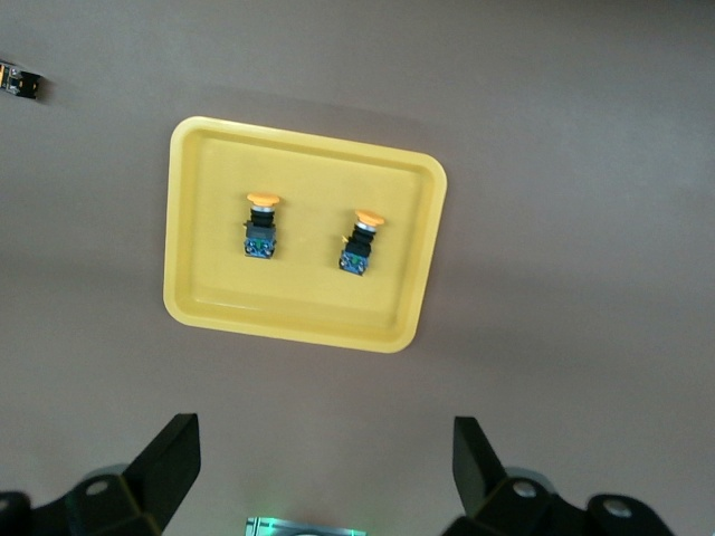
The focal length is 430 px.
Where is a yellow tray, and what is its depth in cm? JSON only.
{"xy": [296, 296], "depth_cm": 59.1}
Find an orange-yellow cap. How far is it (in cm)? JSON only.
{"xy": [261, 200], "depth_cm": 53.3}
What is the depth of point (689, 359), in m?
0.627
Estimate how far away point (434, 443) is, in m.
0.655
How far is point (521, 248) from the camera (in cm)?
57.8
